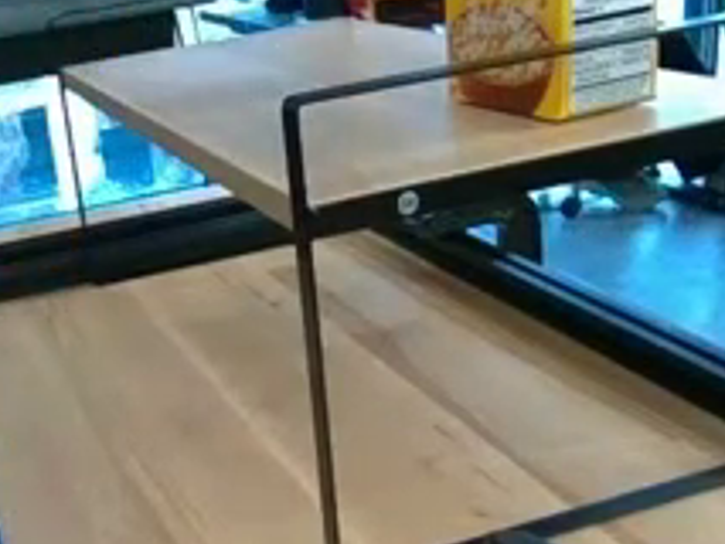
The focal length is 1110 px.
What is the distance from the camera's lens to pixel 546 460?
0.498 m

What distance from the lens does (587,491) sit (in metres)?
0.471

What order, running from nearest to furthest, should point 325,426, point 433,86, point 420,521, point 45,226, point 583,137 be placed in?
point 325,426 < point 583,137 < point 420,521 < point 433,86 < point 45,226

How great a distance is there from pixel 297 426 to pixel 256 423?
21mm

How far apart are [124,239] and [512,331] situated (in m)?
0.302

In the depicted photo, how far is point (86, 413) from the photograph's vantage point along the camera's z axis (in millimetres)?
564

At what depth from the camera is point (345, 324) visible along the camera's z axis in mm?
659

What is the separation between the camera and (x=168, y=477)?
1.628 feet

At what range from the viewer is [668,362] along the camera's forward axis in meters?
0.561

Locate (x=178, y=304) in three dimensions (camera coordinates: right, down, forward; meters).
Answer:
(-0.119, 0.021, 0.710)

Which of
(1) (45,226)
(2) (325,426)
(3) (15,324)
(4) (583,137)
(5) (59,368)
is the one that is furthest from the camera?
(1) (45,226)

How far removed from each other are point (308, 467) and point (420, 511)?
62mm

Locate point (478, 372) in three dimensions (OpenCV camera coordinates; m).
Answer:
(0.057, 0.052, 0.587)

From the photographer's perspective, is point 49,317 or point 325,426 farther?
point 49,317

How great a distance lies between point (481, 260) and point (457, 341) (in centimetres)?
10.1

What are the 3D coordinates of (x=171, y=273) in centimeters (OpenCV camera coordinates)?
(-13.4, 0.1, 76.9)

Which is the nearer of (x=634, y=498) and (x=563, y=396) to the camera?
(x=634, y=498)

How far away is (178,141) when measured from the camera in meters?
0.484

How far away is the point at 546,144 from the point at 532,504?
0.495 feet

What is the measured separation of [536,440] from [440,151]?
168mm

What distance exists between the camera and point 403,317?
0.666m

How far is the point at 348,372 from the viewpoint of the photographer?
1.953 ft
